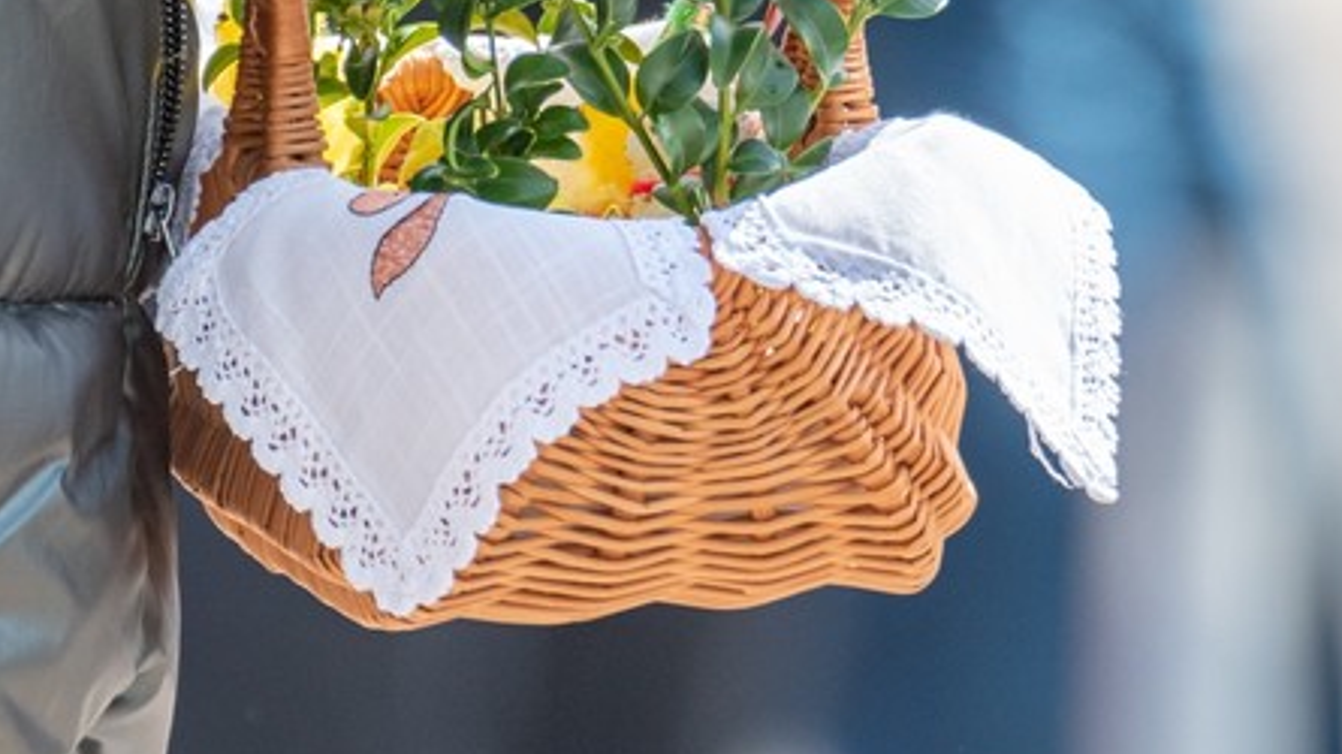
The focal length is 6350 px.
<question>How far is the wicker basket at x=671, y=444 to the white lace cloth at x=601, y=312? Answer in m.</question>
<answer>around 0.04 m</answer>
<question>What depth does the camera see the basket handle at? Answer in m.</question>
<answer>around 1.53 m</answer>
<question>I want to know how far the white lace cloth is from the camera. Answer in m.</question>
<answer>around 1.46 m</answer>
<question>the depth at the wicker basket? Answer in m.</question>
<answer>around 1.46 m</answer>
